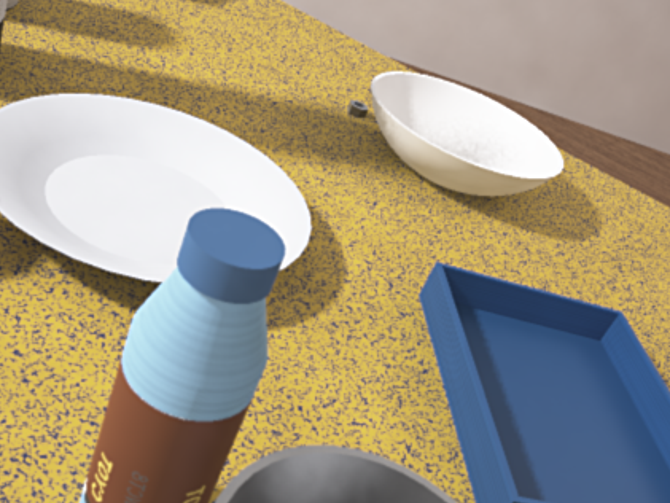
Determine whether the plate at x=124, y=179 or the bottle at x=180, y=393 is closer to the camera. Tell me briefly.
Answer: The bottle is in front.
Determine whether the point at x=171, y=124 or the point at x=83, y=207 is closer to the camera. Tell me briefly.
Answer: The closer one is the point at x=83, y=207.
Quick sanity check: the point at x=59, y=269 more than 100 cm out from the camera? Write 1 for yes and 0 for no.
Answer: 0
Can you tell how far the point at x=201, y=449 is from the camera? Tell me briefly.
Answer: I'd estimate 25.5 cm.
